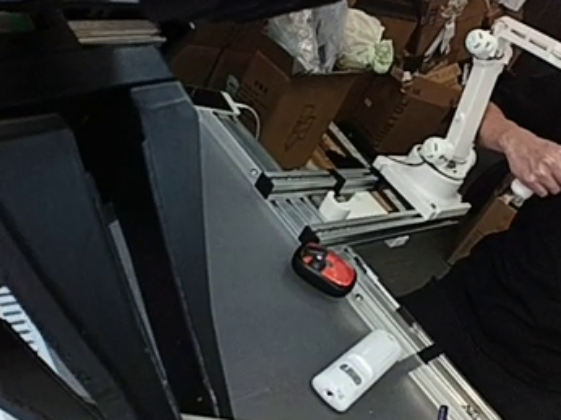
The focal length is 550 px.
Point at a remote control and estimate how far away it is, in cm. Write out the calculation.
Position in the image: (376, 354)
Endpoints: (344, 353), (373, 384)
Span in pixels = √((373 − 344)² + (384 − 353)²) = 42 px
Physical span ≈ 4.5 cm
Distance from the camera = focal length × physical span ÷ span in pixels = 550 × 4.5 ÷ 42 = 58.9 cm
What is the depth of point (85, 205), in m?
0.079
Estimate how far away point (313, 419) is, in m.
0.506
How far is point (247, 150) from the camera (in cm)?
84.9
